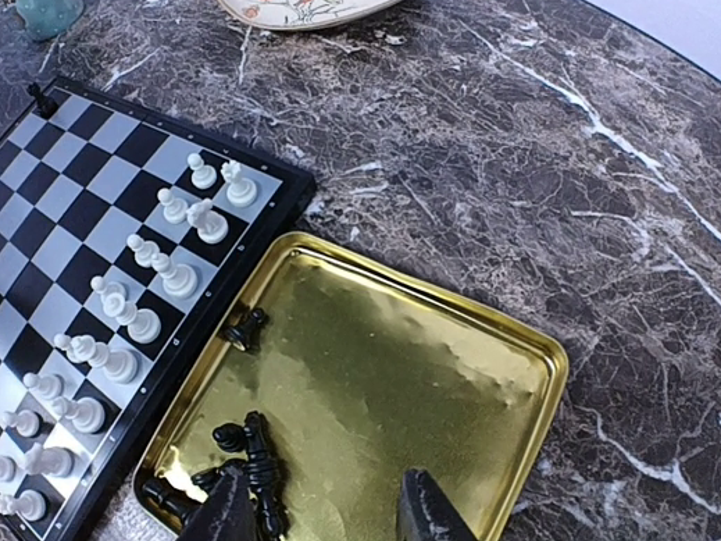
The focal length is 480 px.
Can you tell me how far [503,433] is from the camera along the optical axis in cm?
22.5

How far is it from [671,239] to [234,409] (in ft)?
0.928

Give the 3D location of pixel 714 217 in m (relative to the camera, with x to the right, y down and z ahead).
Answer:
(0.246, -0.033, 0.267)

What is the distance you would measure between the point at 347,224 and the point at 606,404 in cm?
17.9

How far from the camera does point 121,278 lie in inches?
10.03

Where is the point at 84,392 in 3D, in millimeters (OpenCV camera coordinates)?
(-151, 70, 227)

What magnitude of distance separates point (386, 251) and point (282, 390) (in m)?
0.097

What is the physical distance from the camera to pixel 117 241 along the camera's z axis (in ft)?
0.872

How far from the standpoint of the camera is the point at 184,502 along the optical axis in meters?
0.209

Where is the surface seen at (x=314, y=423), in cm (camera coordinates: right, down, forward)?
(-2.2, 7.7, 23.2)

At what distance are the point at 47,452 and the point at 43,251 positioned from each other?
0.137 meters

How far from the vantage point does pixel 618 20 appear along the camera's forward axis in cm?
35.7

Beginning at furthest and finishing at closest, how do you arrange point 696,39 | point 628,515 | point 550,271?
point 696,39
point 550,271
point 628,515

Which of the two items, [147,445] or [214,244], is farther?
[214,244]

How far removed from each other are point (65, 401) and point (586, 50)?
438mm

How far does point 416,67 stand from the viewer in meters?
0.332

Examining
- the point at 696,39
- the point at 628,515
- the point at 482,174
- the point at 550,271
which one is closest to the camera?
the point at 628,515

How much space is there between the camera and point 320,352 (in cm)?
24.7

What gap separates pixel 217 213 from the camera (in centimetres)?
25.7

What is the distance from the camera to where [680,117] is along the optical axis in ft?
0.993

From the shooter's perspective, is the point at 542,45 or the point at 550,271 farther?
the point at 542,45

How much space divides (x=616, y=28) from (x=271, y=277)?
363 millimetres

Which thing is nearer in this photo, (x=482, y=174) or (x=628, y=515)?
(x=628, y=515)
